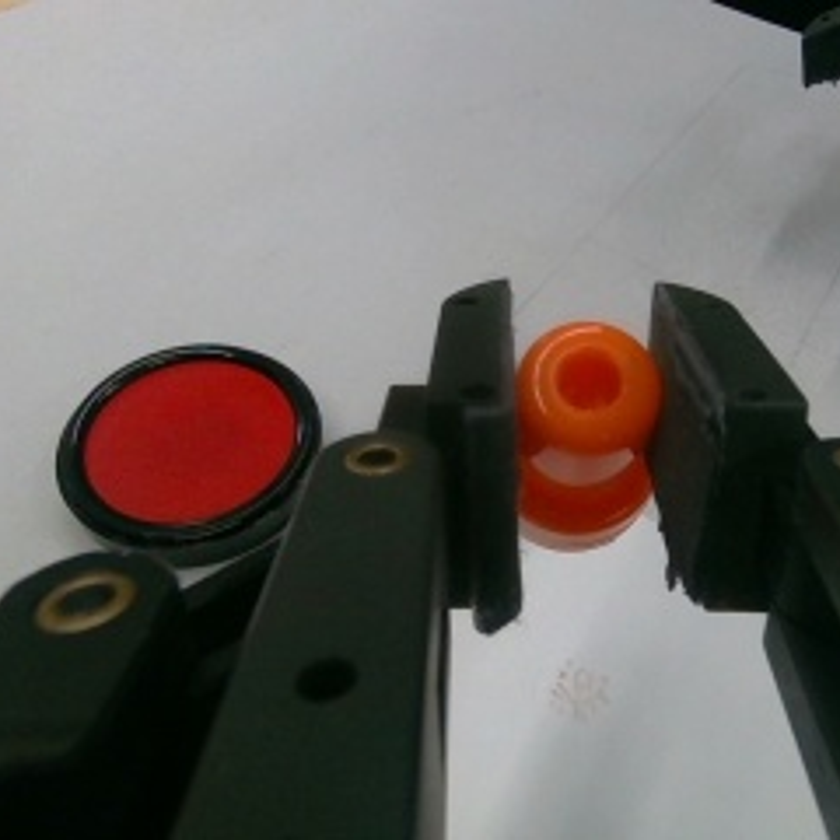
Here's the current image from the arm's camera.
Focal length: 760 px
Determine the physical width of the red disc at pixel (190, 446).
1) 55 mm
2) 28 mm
1) 55 mm
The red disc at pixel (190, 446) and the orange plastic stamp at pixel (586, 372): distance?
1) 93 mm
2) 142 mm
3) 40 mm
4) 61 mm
2) 142 mm
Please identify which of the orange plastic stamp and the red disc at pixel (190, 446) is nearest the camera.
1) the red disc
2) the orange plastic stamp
2) the orange plastic stamp
